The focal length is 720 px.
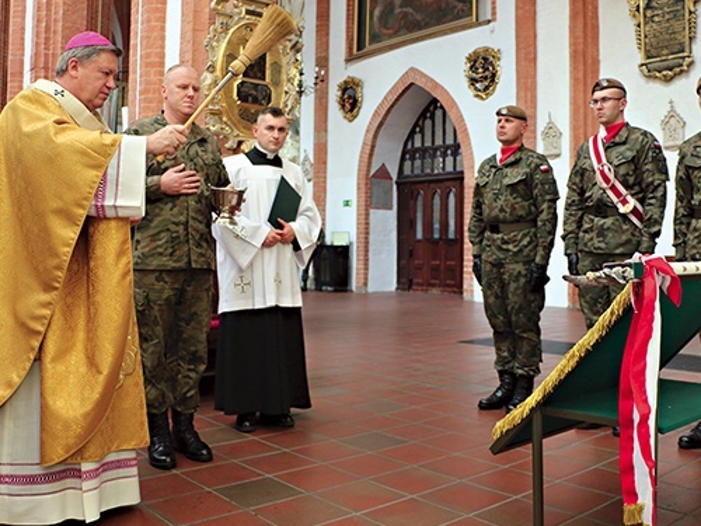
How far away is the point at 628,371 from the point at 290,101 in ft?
16.6

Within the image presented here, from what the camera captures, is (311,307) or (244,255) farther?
(311,307)

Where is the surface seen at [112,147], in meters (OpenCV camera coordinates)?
(-0.78, -0.38, 2.37)

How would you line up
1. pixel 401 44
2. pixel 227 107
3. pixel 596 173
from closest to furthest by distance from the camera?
pixel 596 173 → pixel 227 107 → pixel 401 44

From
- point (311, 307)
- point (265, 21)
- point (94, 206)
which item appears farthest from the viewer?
point (311, 307)

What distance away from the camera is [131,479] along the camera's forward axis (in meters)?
2.53

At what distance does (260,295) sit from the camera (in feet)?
12.4

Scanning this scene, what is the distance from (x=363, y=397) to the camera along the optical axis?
464 centimetres

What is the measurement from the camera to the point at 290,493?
278 centimetres

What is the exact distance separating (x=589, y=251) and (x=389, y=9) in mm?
12784

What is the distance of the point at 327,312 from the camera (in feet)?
36.2

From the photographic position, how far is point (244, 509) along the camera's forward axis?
102 inches

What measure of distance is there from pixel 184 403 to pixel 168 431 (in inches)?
5.4

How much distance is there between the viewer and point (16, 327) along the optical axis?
91.6 inches

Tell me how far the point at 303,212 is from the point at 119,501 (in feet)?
6.42

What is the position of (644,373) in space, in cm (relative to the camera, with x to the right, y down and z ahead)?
(82, 31, 198)

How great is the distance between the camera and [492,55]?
13331mm

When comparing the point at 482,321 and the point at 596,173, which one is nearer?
the point at 596,173

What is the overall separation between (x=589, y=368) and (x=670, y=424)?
11.1 inches

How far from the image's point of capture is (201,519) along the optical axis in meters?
2.50

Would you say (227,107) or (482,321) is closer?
(227,107)

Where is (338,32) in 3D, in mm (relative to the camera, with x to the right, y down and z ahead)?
(-272, -5300, 16502)

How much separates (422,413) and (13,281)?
2.52 m
